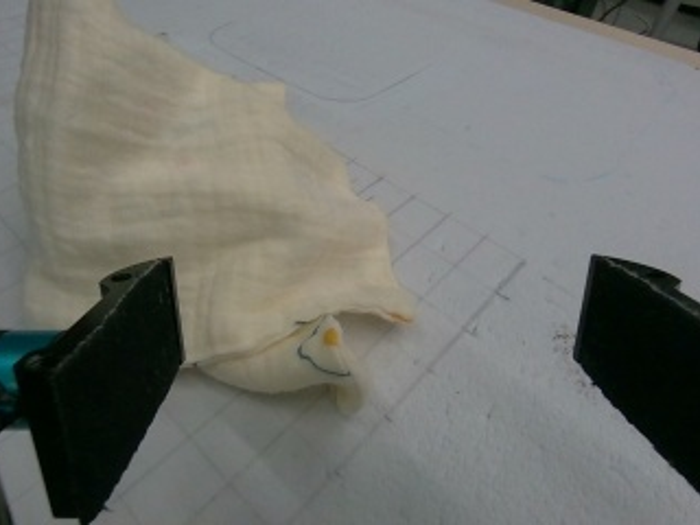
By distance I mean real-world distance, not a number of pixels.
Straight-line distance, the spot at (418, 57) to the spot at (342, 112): 9.3 cm.
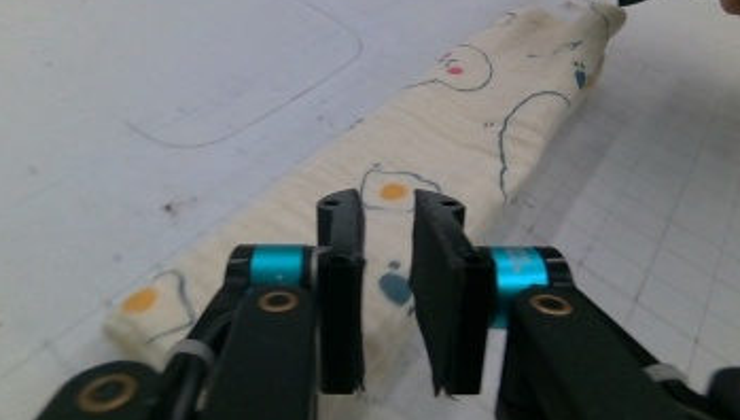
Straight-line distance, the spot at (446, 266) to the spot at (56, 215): 15.3 cm.
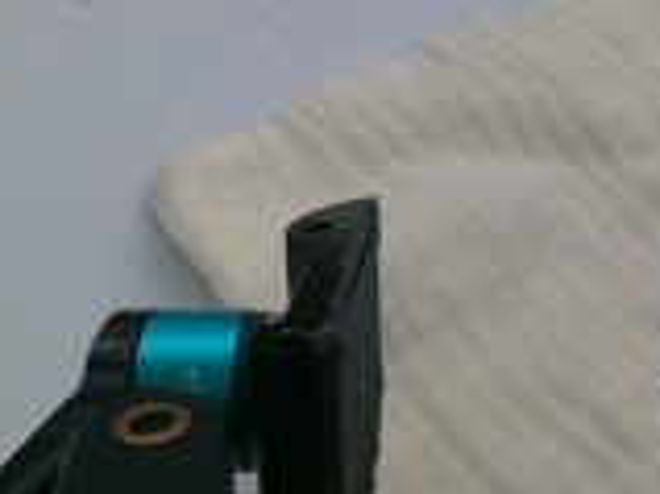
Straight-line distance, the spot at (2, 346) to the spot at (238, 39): 10.7 cm.
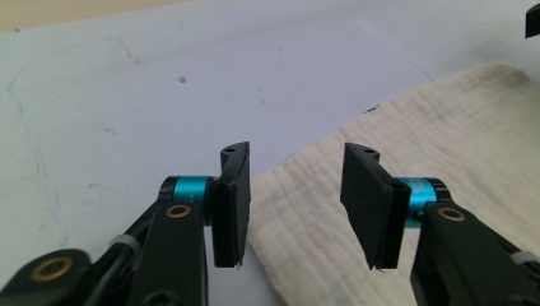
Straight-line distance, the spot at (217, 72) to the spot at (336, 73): 9.5 cm.
